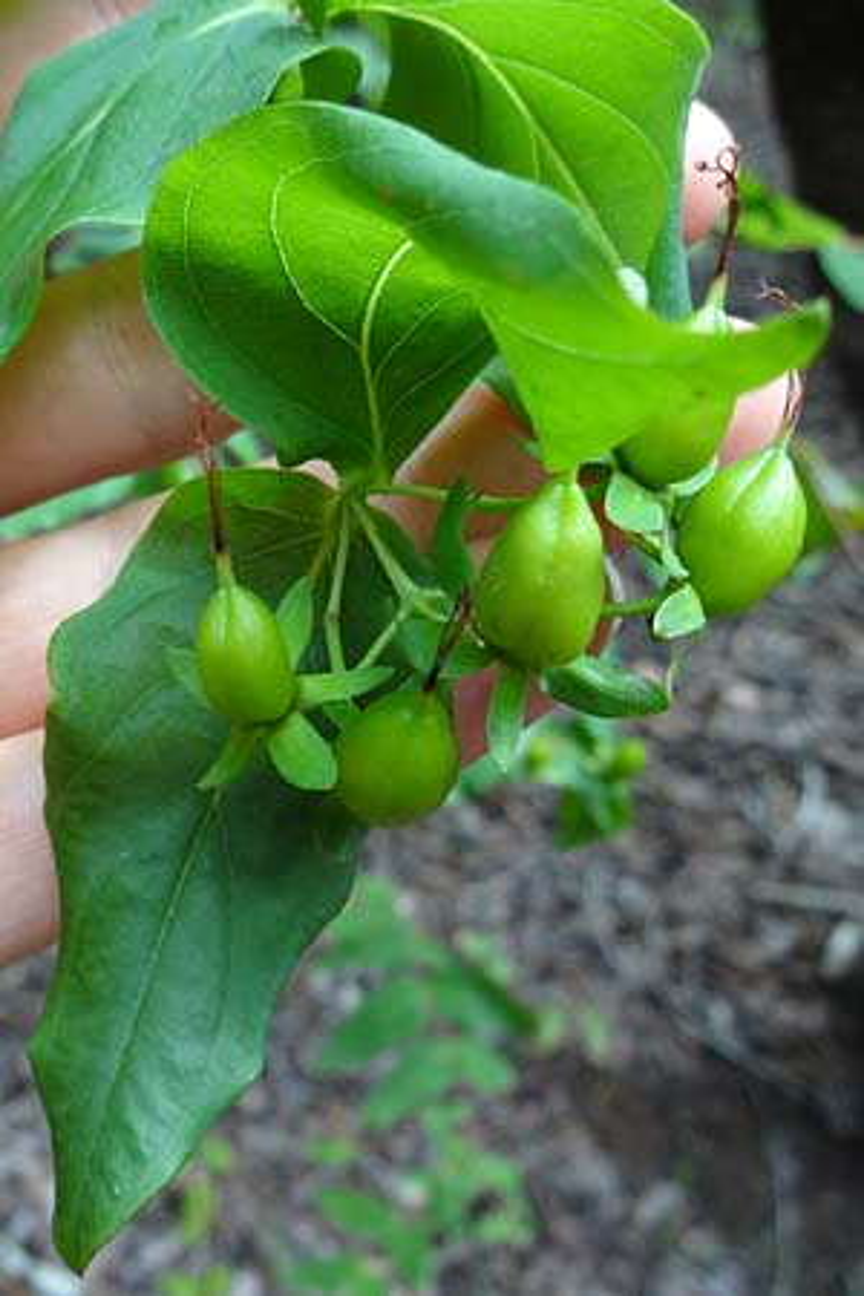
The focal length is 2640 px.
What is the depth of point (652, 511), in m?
0.190
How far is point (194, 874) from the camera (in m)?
0.207
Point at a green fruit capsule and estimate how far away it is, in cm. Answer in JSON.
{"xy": [542, 580], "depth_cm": 18.1}
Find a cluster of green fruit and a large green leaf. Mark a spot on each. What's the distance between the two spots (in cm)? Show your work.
Cluster of green fruit: pixel (502, 617), depth ≈ 18.4 cm
Large green leaf: pixel (171, 862), depth ≈ 20.6 cm
Gap across the image ≈ 3.2 cm
Depth gap = 20.6 - 18.4 = 2.2 cm
Straight-line distance = sqrt(gap across the image^2 + depth gap^2) = sqrt(3.2^2 + 2.2^2) = 3.9 cm
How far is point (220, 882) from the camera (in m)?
0.207
